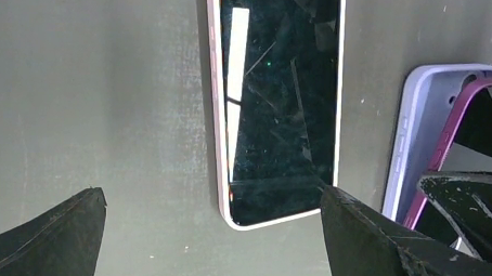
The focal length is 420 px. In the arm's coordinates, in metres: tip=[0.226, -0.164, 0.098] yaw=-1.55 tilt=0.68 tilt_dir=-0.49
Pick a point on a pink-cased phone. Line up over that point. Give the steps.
Pink-cased phone: at (276, 90)
Where the gripper would land: (154, 139)
Gap right in the picture ≈ 0.067 m
Gap up in the picture ≈ 0.024 m
Picture right, in the arm's axes = (cos(yaw), sin(yaw)) = (cos(-1.55), sin(-1.55)) = (0.021, -1.000)
Picture up, in the arm's axes = (-sin(yaw), cos(yaw)) = (1.000, 0.021)
Move = gap right * picture right + gap up * picture up = 0.067 * (0.021, -1.000) + 0.024 * (1.000, 0.021) = (0.025, -0.066) m
Goal = tip + move = (0.226, -0.164) + (0.025, -0.066) = (0.251, -0.230) m
Distance to move = sqrt(0.025^2 + (-0.066)^2) = 0.071 m
Lined up before the move (within 0.02 m)? 0.071 >= 0.02, so no
